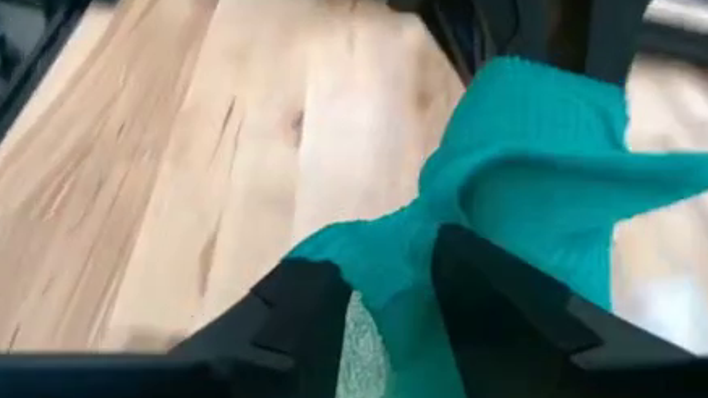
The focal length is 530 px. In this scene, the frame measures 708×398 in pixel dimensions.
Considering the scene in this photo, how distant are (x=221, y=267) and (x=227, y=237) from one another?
0.022 m

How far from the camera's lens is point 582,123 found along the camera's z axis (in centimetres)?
10.5

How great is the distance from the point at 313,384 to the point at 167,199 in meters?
0.280

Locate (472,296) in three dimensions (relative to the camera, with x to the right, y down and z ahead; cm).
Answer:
(1.9, 1.6, 8.6)

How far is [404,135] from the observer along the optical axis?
408 mm

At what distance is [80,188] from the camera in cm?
31.1

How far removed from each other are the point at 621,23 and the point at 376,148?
0.284 meters

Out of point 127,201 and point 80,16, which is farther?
point 80,16

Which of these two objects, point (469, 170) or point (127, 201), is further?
point (127, 201)

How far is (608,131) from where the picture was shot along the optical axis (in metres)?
0.106

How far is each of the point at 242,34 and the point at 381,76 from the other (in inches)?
4.93

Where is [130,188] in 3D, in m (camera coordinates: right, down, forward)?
(-0.137, -0.007, 0.320)

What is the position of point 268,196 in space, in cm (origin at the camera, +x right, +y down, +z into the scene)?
(-5.6, -0.2, 34.3)

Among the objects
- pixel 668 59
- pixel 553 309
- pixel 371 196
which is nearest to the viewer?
pixel 553 309

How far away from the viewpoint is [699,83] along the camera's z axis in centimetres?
55.3

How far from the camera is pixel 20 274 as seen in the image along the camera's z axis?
270 millimetres

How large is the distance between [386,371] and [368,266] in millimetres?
23

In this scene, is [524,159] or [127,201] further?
[127,201]

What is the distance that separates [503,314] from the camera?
2.95 inches

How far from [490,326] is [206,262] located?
0.245 meters

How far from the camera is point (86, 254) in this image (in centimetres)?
28.6

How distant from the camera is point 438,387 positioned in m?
0.106

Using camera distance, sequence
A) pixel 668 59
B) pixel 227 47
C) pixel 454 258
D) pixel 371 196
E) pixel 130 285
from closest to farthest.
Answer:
pixel 454 258, pixel 130 285, pixel 371 196, pixel 227 47, pixel 668 59
